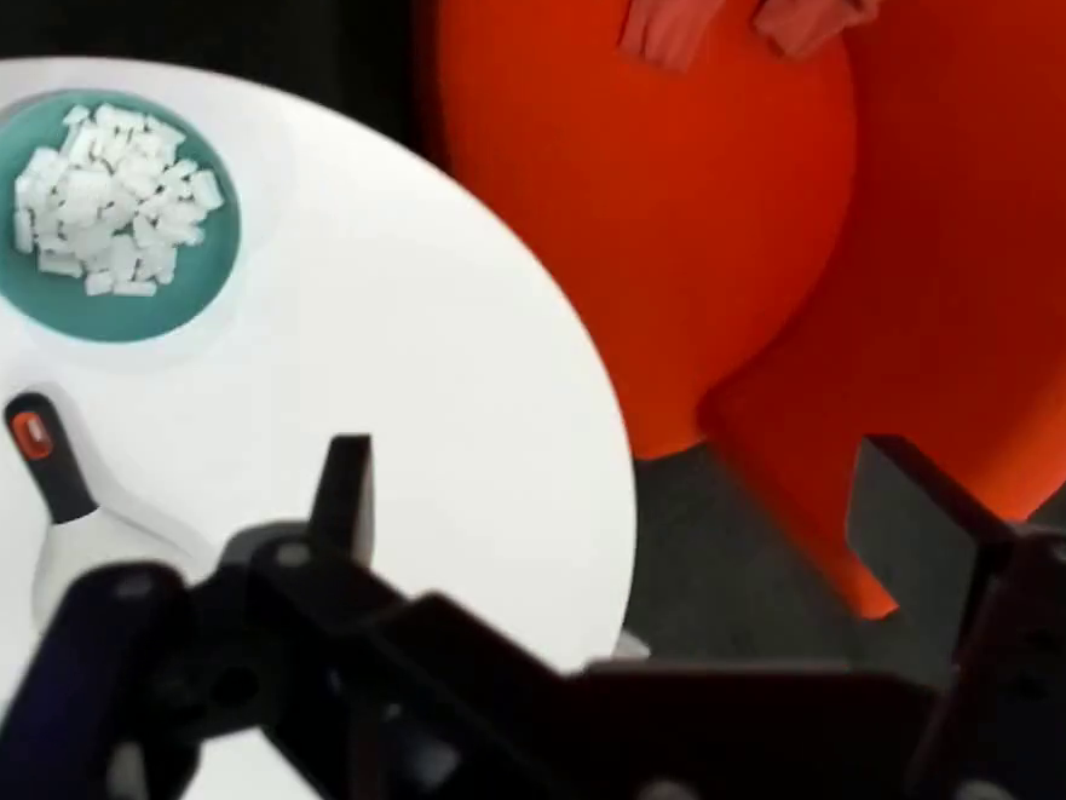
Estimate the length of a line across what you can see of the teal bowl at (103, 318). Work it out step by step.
Actual span ≈ 17.7 cm
Edges: (102, 91), (102, 341)
Span in the image = 341 - 91 = 250 px
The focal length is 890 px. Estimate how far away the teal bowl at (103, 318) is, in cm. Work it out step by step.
Depth = focal length · actual span / span in the image = 890 · 17.7 / 250 = 63.0 cm
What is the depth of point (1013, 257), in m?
0.988
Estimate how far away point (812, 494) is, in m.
1.064
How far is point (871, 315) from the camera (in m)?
1.125
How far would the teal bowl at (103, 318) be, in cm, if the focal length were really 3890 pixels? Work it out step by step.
Depth = focal length · actual span / span in the image = 3890 · 17.7 / 250 = 275.4 cm
